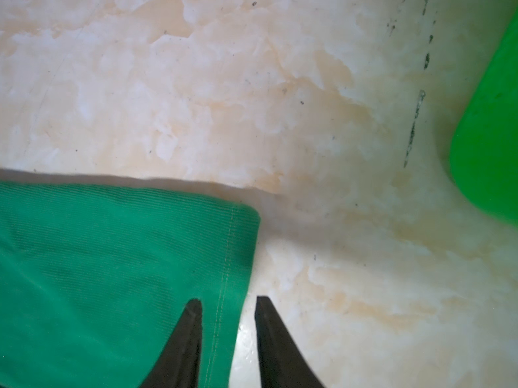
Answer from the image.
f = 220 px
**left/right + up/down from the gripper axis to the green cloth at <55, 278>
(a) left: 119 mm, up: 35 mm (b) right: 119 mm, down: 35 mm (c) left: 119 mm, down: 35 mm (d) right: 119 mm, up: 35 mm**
(c) left: 119 mm, down: 35 mm

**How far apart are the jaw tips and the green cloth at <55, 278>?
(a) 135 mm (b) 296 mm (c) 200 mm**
(a) 135 mm

